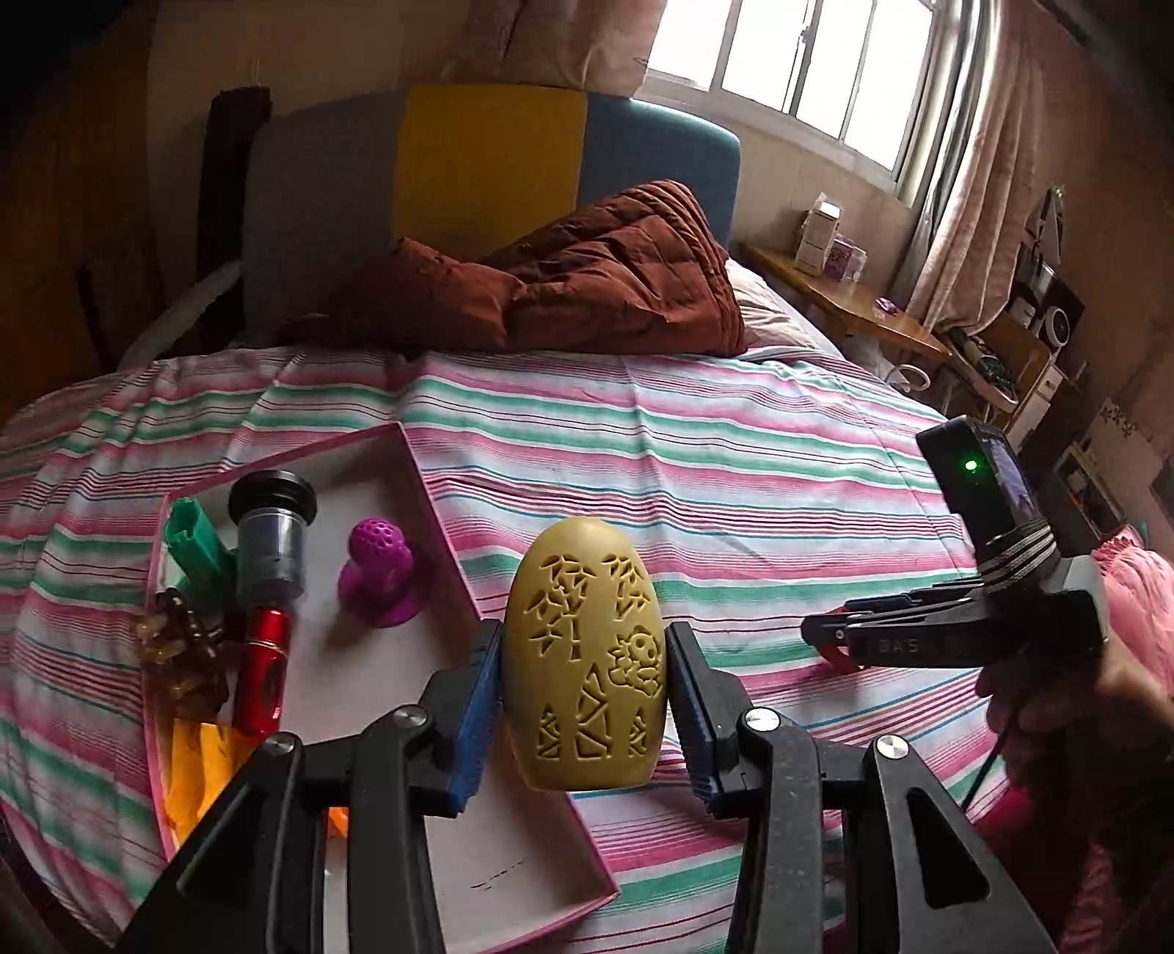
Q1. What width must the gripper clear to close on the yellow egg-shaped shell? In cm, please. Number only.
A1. 4

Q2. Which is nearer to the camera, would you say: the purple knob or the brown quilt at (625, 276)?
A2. purple knob

